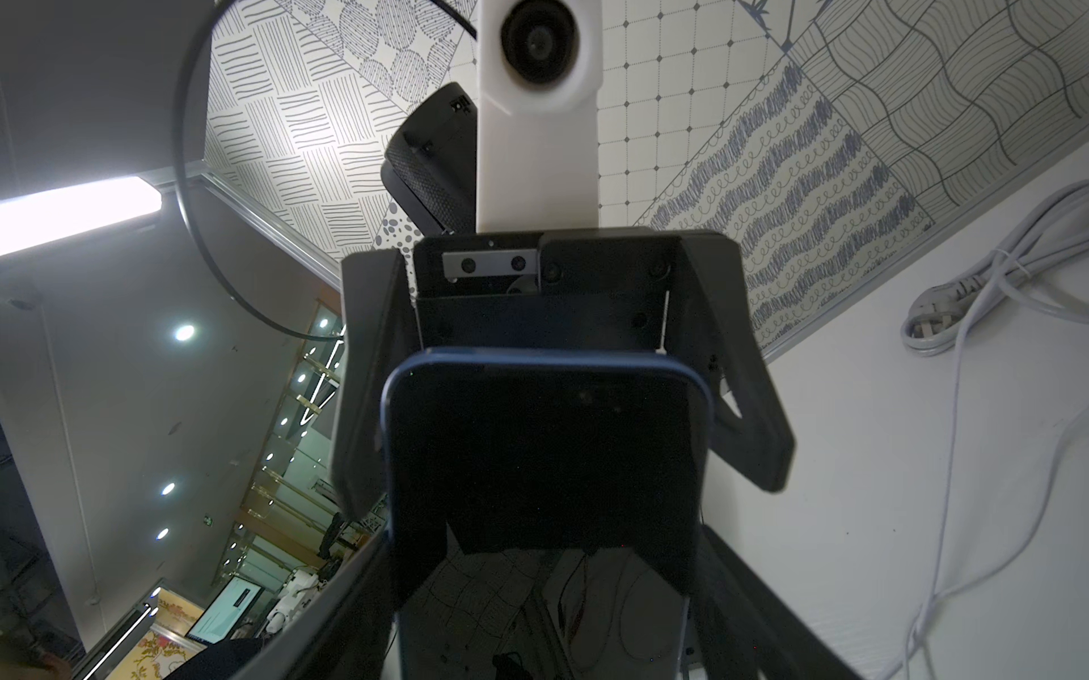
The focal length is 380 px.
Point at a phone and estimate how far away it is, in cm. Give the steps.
Location: (546, 451)
Opposite edges: (390, 512), (698, 518)
Apparent span = √((698 − 390)² + (518 − 512)²) = 308 px
True span ≈ 6.8 cm
Distance from the camera = focal length × true span / apparent span = 380 × 6.8 / 308 = 8.4 cm
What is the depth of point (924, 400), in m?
0.353
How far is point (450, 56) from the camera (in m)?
0.534
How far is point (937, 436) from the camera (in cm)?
32.9
